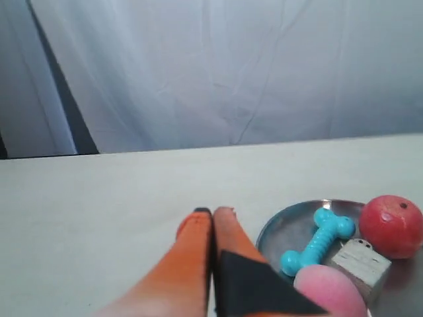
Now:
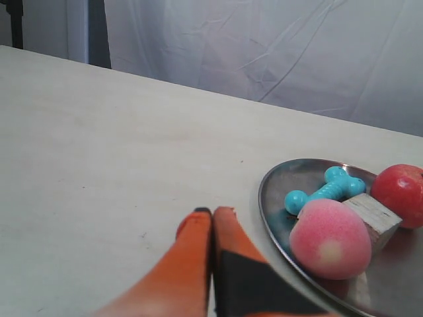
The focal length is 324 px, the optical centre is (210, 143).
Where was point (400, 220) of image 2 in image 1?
[390, 263]
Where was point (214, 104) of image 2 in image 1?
[195, 162]
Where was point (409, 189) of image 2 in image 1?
[392, 224]
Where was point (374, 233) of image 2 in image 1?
[366, 287]
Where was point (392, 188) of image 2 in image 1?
[377, 224]
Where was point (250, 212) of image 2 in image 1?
hidden
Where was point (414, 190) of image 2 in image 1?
[396, 224]
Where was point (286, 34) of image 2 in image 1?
[247, 71]
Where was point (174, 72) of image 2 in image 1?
[152, 131]
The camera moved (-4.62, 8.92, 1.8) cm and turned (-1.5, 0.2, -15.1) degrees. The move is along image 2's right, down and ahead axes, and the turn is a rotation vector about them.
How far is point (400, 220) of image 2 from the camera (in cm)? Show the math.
Same point in image 1: (390, 263)
Lens distortion: small
Without the rotation = (390, 263) rotated by (1.5, -0.2, 15.1) degrees = (351, 295)
Parallax in y = 295 - 220 = 75 px
Pixels from centre = 295 - 143 = 152 px
Depth = (focal length · move down - pixels from centre · move ahead) / parallax = (324 · 8.92 - 152 · 1.8) / 75 = (2890.08 - 273.6) / 75 = 2616.48 / 75 = 34.9 cm
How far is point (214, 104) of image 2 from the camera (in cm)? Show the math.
Same point in image 1: (195, 162)
Lens distortion: small
Without the rotation = (195, 162) rotated by (1.5, -0.2, 15.1) degrees = (191, 149)
Parallax in y = 149 - 104 = 45 px
Pixels from centre = 149 - 143 = 6 px
Depth = (focal length · move down - pixels from centre · move ahead) / parallax = (324 · 8.92 - 6 · 1.8) / 45 = (2890.08 - 10.8) / 45 = 2879.28 / 45 = 64.0 cm
